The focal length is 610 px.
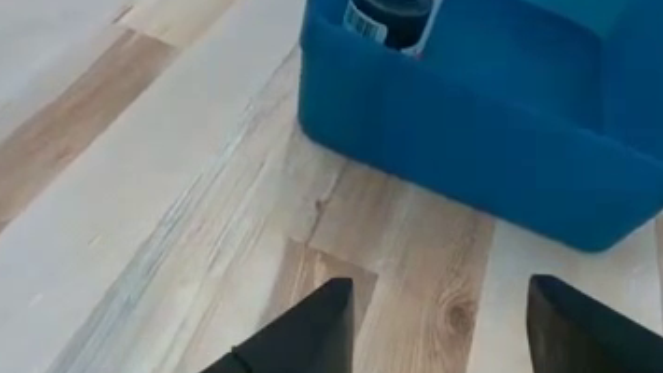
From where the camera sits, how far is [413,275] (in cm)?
25.5

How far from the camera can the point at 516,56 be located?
395 millimetres

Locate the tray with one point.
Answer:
(516, 103)

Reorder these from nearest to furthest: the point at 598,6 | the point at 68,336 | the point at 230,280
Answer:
the point at 68,336 < the point at 230,280 < the point at 598,6

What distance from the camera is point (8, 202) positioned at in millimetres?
236

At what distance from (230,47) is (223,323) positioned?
16.6 cm

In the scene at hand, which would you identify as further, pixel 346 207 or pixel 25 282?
pixel 346 207

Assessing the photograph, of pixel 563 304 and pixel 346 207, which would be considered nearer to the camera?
pixel 563 304

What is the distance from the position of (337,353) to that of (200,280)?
0.499ft

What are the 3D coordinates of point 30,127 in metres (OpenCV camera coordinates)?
(-0.123, -0.024, 0.262)

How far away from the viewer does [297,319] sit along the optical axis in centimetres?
8.6

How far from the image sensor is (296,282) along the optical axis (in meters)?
0.239

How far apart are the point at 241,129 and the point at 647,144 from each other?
0.678 ft

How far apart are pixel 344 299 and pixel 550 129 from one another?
0.564ft

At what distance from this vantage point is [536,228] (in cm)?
28.4

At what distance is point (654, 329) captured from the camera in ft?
0.867

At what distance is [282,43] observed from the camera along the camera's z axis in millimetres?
344

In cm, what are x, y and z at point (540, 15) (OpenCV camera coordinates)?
(15.9, -12.9, 44.7)
